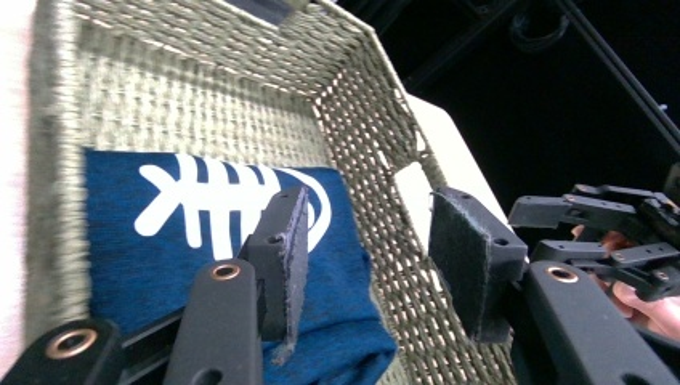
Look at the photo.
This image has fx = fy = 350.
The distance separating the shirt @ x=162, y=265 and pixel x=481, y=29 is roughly 1630 millimetres.
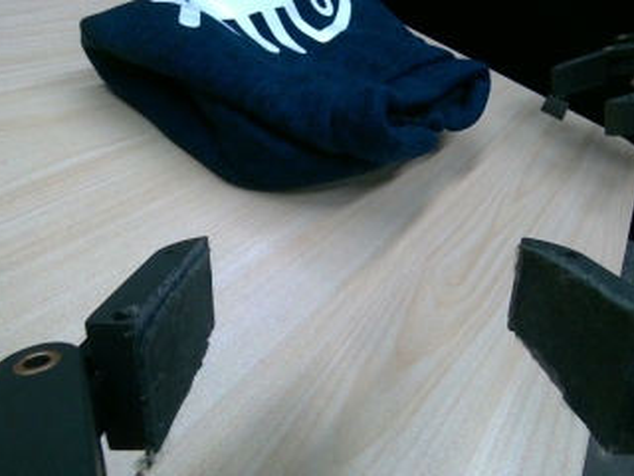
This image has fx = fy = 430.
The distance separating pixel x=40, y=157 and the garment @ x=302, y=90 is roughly 116 millimetres.
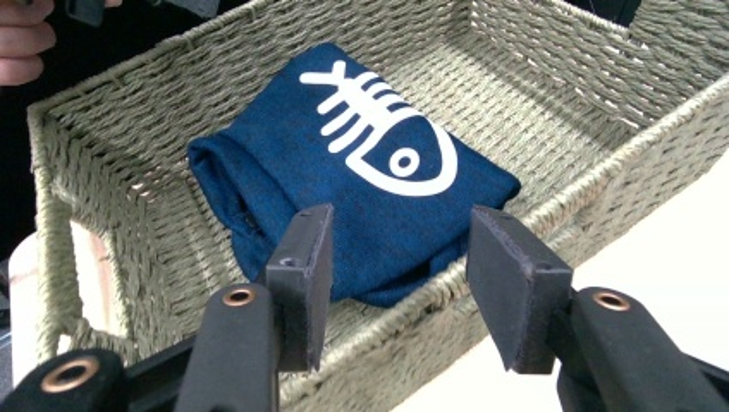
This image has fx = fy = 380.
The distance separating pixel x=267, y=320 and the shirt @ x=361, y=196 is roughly 193 millimetres.
